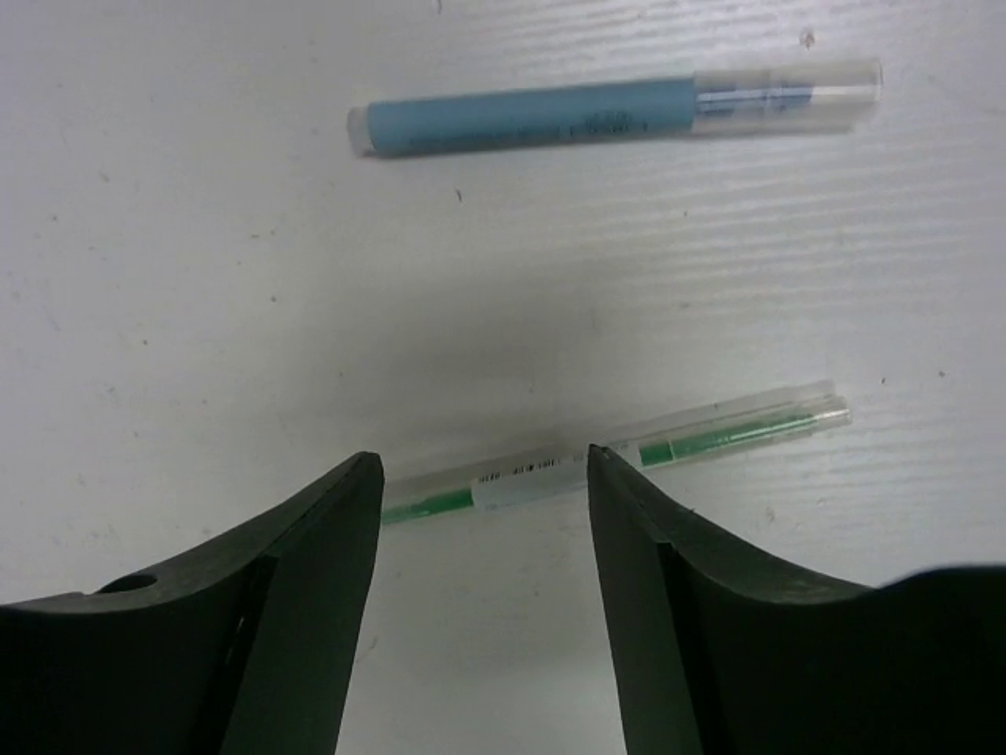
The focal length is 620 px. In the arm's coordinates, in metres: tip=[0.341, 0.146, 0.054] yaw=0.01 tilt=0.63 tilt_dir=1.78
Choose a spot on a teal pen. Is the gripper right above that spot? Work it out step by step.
Teal pen: pixel (535, 115)
Going straight down, the gripper lands at: (502, 425)
Gap right in the image ≈ 0.011 m
Gap up in the image ≈ 0.080 m
Image right, in the arm's axes = (cos(yaw), sin(yaw)) = (cos(0.01), sin(0.01)) = (1.000, 0.010)
Image up, in the arm's axes = (-sin(yaw), cos(yaw)) = (-0.010, 1.000)
Move = gap right × image right + gap up × image up = 0.011 × (1.000, 0.010) + 0.080 × (-0.010, 1.000) = (0.010, 0.080) m
New position = tip + move = (0.341, 0.146) + (0.010, 0.080) = (0.351, 0.226) m
Length of the move = √(0.010² + 0.080²) = 0.081 m
Lined up (within 0.02 m)? 0.081 ≥ 0.02, so no
